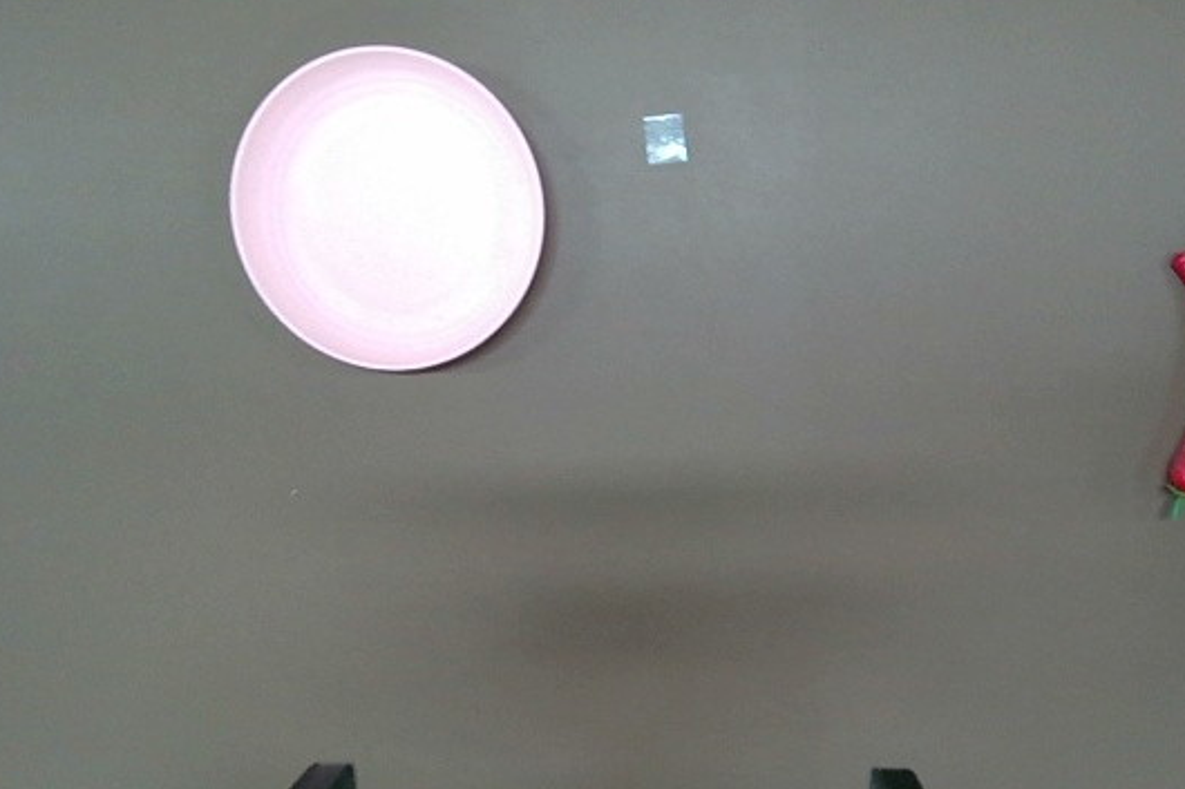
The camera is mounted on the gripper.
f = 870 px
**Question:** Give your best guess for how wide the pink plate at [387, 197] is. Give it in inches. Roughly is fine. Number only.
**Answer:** 8

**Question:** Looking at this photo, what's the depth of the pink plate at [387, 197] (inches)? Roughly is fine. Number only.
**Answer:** 22

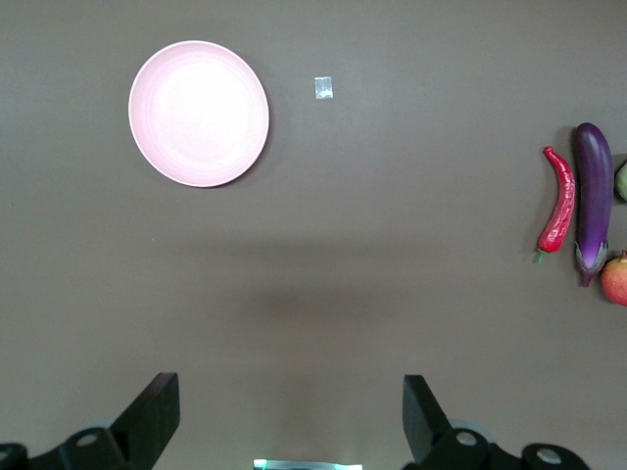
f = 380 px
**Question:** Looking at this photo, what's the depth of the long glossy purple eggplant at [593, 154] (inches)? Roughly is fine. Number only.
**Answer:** 21

